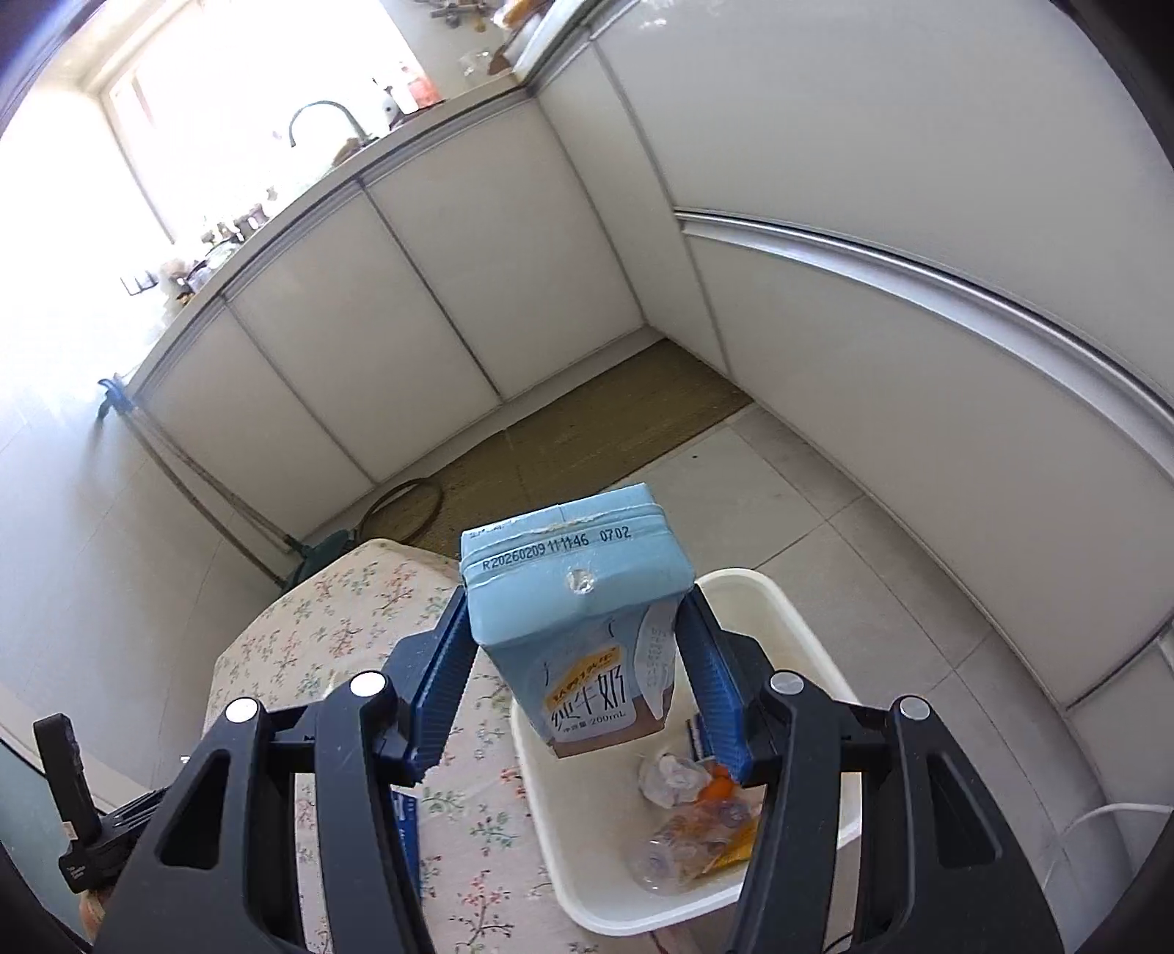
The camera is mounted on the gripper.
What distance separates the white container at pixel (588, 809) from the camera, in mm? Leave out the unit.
303
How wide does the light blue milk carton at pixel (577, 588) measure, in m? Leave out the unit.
0.045
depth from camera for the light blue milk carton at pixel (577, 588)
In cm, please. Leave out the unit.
9.6
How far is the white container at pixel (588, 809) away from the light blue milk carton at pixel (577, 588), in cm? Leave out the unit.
32.1
